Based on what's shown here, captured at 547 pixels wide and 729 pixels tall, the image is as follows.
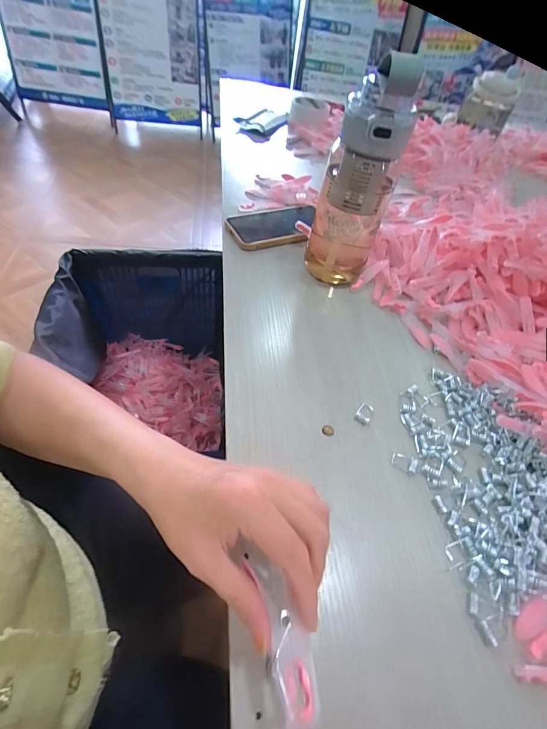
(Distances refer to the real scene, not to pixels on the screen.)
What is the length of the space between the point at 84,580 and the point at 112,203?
194.7cm

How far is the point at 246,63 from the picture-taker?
6.978ft

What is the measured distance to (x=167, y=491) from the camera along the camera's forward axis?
0.221 metres

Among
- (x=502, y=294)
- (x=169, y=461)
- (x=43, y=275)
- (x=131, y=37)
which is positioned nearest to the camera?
(x=169, y=461)

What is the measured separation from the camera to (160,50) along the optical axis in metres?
1.970

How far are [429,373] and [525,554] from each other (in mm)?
181

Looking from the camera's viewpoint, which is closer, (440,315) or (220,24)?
(440,315)

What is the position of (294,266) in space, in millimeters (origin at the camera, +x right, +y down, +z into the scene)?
(29, -137, 487)

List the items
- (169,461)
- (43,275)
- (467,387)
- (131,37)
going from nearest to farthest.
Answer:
(169,461) → (467,387) → (43,275) → (131,37)

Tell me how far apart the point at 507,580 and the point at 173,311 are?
1.066m

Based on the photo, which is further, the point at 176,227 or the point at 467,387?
the point at 176,227

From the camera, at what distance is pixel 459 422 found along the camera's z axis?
347 mm

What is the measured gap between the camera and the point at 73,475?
417 mm

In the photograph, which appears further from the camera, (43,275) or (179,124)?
(179,124)

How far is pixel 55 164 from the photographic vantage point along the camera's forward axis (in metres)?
1.925

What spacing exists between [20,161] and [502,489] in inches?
105.32

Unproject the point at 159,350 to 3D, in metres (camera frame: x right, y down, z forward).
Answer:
(-0.383, -0.048, 1.176)

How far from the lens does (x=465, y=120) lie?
30.25 inches

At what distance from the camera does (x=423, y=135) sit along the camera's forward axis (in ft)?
2.291

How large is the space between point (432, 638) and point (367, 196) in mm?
393

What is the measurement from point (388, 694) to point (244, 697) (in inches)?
3.55

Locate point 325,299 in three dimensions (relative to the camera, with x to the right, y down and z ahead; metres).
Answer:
(0.067, -0.084, 0.450)

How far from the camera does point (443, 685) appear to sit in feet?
0.730
